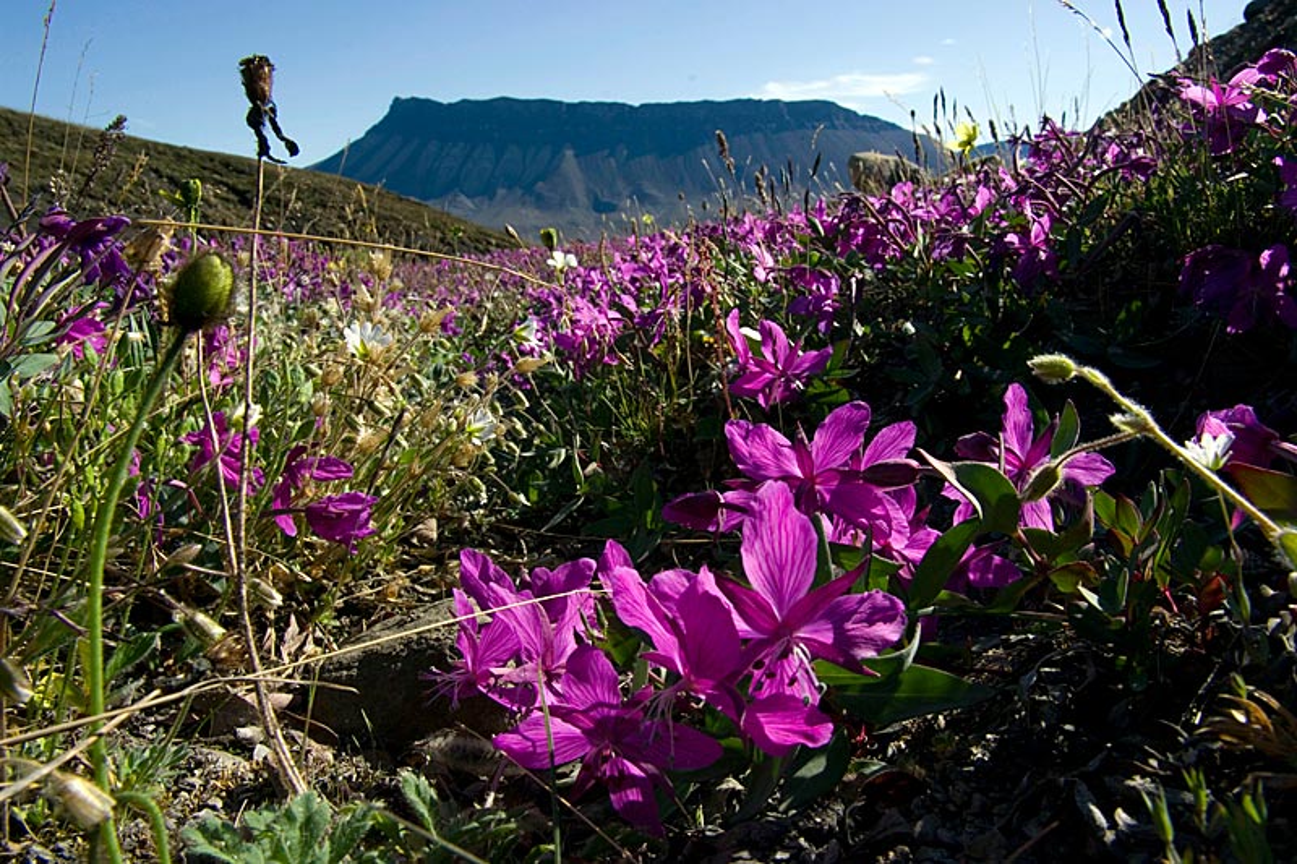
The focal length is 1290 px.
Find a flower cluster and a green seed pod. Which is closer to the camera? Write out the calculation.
Flower cluster: pixel (688, 652), depth ≈ 25.4 cm
Green seed pod: pixel (201, 292), depth ≈ 21.8 cm
Comparison: 21.8 < 25.4
Closer: green seed pod
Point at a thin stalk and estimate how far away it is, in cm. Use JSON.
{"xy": [240, 519], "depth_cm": 28.9}
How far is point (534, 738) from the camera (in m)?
0.27
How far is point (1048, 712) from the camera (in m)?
0.31
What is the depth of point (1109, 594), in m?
0.30
